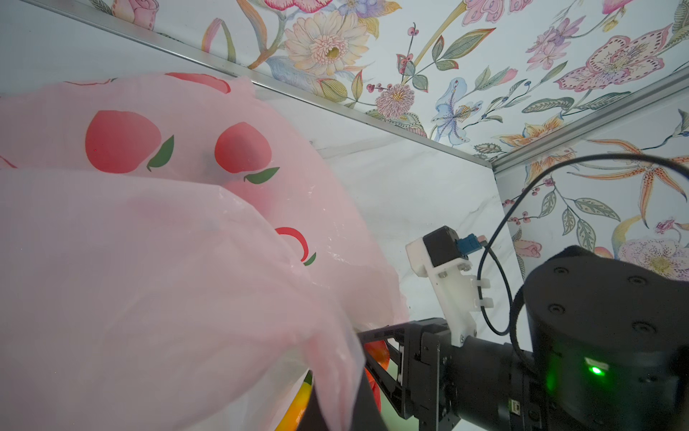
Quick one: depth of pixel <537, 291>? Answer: ~13.1 cm
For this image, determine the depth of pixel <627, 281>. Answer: ~11.9 cm
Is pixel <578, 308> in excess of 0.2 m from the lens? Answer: no
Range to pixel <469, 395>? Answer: ~17.3 cm
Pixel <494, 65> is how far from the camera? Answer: ~47.4 cm
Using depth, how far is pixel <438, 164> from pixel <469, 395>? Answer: ~50.9 cm
